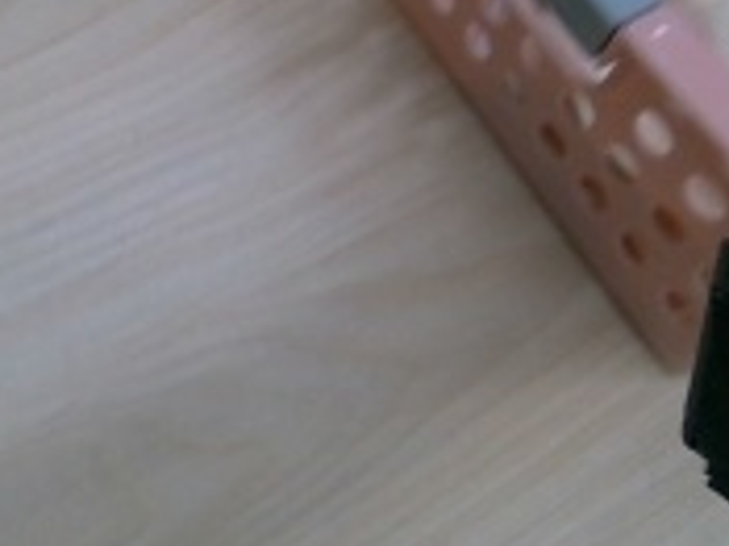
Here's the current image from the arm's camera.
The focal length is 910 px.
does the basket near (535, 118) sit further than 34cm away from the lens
No.
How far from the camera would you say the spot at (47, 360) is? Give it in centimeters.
20.4cm.
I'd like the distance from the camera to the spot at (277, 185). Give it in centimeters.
22.8cm.
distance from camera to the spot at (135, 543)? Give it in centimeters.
19.6cm.
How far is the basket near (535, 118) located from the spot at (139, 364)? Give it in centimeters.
10.8cm.
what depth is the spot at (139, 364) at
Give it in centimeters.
20.8cm.
